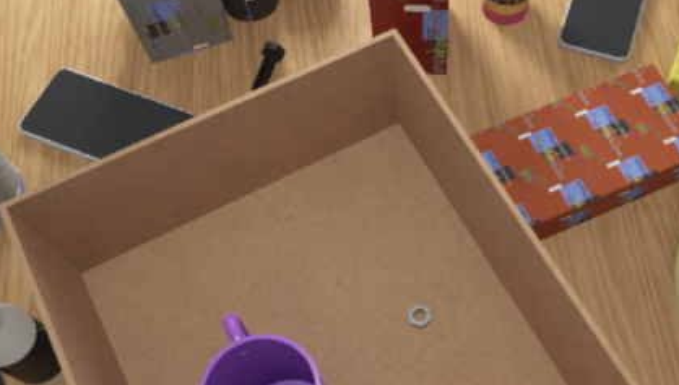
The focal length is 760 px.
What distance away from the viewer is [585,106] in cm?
62.1

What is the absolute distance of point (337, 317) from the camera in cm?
59.7

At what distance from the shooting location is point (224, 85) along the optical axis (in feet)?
2.35

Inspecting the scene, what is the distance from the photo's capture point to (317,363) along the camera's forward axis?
0.58 metres

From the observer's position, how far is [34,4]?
783 millimetres

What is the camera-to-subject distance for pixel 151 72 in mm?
732

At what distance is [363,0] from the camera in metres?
0.75

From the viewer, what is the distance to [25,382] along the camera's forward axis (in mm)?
583
